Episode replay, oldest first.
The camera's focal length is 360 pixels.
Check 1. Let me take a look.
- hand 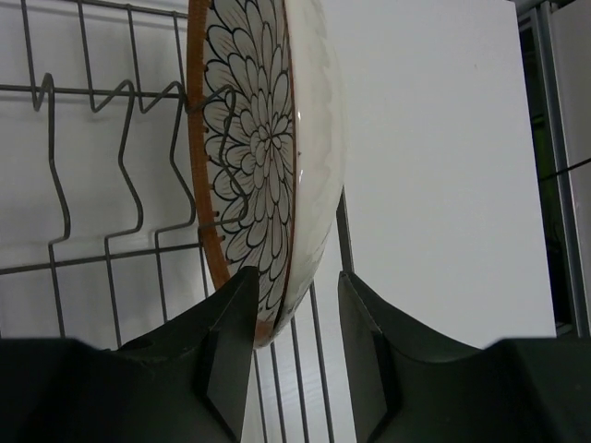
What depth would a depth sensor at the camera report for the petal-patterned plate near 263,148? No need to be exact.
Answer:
about 8 in
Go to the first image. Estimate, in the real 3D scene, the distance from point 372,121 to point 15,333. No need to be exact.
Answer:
about 13 in
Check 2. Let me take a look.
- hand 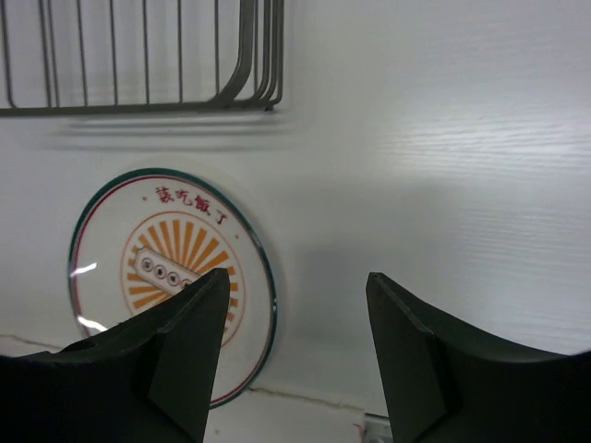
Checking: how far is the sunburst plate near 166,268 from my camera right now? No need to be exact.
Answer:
about 12 in
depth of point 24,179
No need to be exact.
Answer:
about 14 in
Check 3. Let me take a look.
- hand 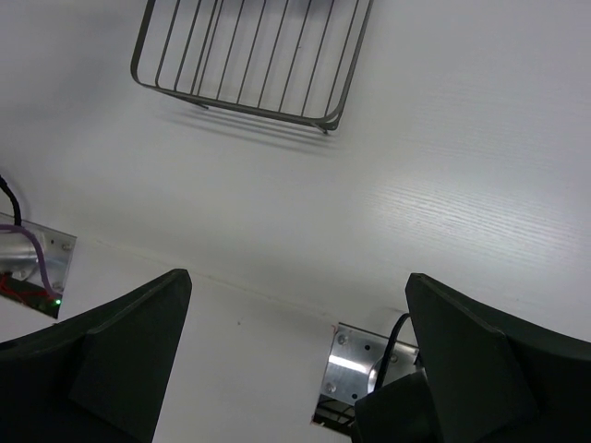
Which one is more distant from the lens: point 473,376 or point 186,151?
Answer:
point 186,151
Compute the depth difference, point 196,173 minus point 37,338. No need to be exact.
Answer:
about 17 in
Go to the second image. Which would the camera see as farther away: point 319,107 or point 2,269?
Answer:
point 2,269
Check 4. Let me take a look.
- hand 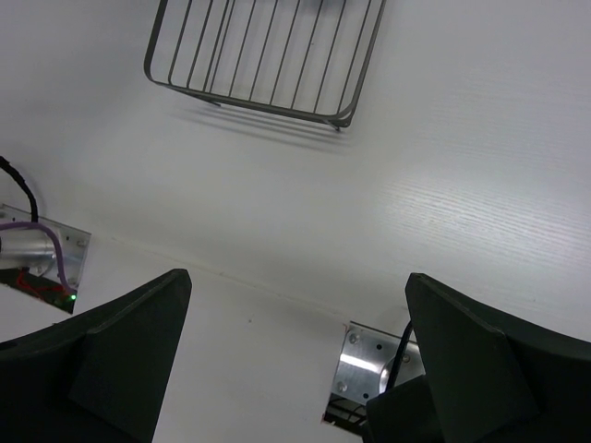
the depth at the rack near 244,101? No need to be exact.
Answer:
about 16 in
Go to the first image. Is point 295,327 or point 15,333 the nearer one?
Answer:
point 15,333
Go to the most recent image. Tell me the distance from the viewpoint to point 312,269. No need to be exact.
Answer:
about 18 in
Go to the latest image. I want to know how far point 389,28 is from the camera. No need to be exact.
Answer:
about 17 in
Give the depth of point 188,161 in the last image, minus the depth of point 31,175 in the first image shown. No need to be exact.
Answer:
11 in
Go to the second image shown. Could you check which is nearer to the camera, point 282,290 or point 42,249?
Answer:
point 282,290
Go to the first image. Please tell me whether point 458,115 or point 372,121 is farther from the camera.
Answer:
point 458,115
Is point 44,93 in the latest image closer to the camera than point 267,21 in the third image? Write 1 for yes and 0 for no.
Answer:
0
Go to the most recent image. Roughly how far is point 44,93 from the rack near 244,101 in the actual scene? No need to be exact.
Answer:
about 17 in
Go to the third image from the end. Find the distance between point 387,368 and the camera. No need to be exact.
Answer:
about 4 in
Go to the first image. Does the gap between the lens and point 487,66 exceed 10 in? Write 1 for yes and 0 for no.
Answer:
1
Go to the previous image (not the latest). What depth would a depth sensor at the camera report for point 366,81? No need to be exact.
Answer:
about 18 in
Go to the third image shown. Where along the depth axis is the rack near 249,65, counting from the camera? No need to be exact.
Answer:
about 19 in
